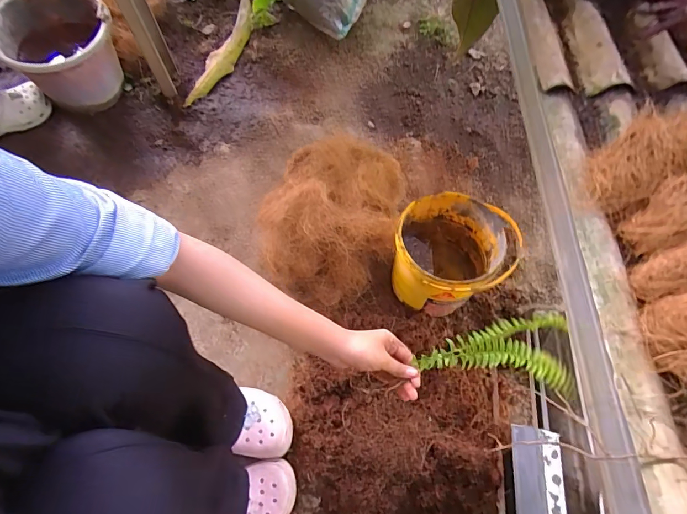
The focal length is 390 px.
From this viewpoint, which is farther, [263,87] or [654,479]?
[263,87]

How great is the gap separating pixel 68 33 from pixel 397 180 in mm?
1003

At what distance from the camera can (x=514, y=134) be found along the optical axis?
1.037 meters

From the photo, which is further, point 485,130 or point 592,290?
point 485,130

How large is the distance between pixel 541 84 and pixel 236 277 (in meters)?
0.466

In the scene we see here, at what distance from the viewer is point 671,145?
386 millimetres

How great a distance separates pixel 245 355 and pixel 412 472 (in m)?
0.369

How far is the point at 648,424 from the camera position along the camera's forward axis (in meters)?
0.320

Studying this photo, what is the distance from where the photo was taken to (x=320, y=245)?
72.6 centimetres

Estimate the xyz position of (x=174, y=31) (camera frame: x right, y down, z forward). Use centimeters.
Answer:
(-53.6, -71.4, 122.6)

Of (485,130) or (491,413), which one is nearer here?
(491,413)

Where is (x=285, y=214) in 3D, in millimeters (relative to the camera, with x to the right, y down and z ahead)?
(-107, -79, 718)

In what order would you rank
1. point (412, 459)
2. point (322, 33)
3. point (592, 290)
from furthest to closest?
point (322, 33)
point (412, 459)
point (592, 290)

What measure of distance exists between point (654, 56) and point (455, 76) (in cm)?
67.6

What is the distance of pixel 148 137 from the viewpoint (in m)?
1.045

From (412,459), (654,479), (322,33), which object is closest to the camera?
(654,479)

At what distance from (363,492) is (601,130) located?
2.087ft

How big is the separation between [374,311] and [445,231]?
218mm

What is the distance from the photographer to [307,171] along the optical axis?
79.4 centimetres

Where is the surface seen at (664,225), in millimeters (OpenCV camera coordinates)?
(304, -30, 366)

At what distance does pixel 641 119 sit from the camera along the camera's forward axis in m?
0.405

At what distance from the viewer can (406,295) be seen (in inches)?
29.87

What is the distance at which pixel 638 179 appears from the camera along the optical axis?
39.0cm
